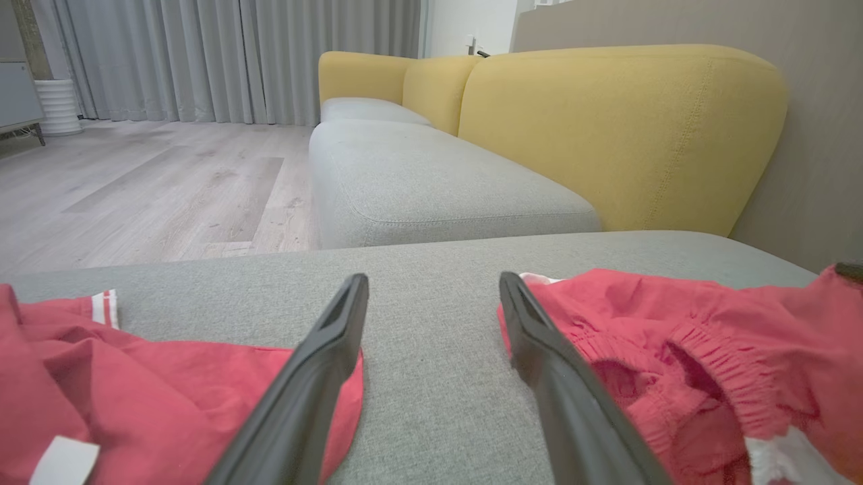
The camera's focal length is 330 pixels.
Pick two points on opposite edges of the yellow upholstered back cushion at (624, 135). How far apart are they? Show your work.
Actual size ≈ 109.0 cm
Edge pixels: (459, 128), (776, 143)
Apparent size = √((776 - 459)² + (143 - 128)²) = 317 px
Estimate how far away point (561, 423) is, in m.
0.068
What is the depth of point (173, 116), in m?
2.838
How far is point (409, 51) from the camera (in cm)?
318.4
